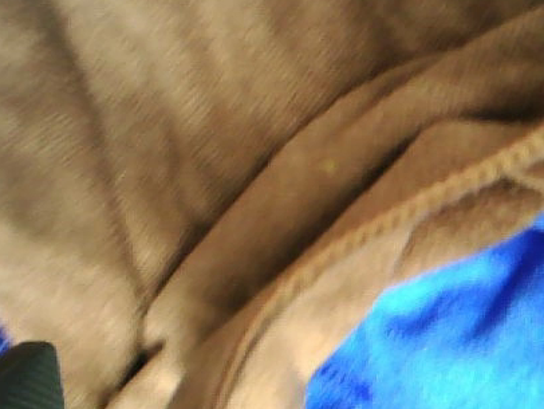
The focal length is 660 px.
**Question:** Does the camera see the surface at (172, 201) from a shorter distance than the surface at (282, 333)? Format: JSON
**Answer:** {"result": false}

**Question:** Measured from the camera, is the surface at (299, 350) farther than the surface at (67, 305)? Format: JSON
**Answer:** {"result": false}

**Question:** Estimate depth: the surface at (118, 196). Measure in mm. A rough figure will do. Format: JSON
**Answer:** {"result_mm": 161}

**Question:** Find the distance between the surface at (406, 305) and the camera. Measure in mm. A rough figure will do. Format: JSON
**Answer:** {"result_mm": 169}

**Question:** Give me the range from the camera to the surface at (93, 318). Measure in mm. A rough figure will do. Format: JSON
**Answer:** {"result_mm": 172}

